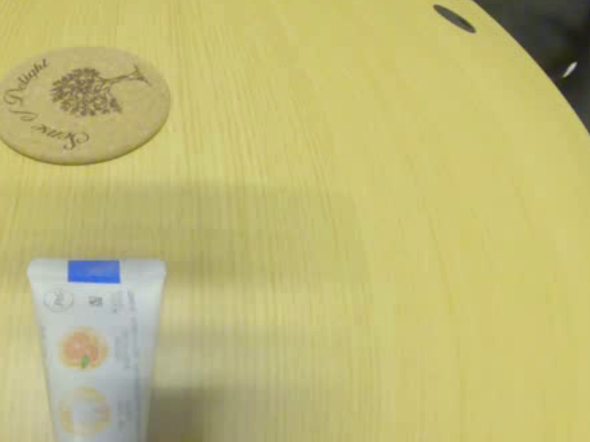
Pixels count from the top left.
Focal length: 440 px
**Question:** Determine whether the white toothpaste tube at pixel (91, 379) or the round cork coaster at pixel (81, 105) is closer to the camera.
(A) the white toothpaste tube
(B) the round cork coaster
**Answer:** A

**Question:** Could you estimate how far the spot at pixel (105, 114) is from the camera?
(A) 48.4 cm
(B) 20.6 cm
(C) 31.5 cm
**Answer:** B

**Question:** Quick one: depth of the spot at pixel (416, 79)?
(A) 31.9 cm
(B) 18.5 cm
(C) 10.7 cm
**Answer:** A

